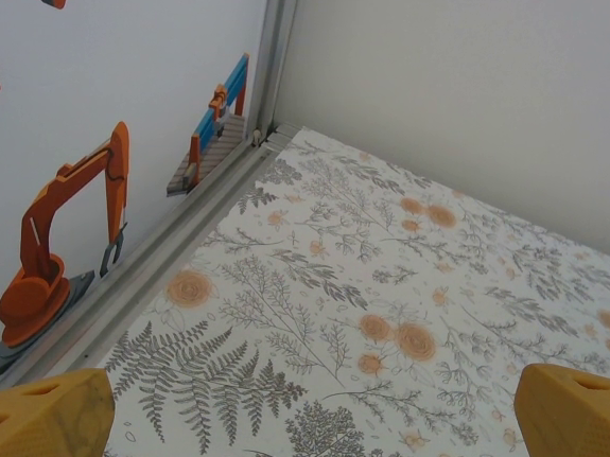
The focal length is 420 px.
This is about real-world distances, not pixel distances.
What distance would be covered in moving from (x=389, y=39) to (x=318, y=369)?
0.429 m

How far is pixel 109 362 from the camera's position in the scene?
31.7cm

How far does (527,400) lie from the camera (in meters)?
0.090

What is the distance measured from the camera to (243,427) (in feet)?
1.002

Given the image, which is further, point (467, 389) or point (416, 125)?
point (416, 125)

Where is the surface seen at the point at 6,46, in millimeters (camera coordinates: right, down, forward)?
(-166, -102, 232)

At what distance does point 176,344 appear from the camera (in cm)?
34.0

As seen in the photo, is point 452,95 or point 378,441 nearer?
point 378,441

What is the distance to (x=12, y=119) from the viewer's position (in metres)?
0.253

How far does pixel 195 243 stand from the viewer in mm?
423

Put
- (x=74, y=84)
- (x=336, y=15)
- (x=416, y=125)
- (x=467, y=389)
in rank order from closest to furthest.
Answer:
1. (x=74, y=84)
2. (x=467, y=389)
3. (x=336, y=15)
4. (x=416, y=125)

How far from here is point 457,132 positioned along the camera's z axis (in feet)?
1.918

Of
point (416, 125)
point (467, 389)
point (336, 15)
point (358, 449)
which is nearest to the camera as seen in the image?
point (358, 449)

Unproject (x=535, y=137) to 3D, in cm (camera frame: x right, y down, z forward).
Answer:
(30.5, -12.1, 55.0)

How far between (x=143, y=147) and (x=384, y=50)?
34.5cm

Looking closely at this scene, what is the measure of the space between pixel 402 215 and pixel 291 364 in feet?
0.835

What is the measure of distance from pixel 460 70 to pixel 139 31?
1.297 feet

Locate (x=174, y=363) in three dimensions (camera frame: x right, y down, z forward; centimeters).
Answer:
(-10.3, 10.7, 32.8)

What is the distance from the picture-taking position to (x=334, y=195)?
52.0 cm

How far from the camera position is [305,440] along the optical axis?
30.9 cm

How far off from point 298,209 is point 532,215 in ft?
1.202

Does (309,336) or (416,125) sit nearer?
(309,336)

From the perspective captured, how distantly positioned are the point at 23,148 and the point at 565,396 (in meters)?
0.314
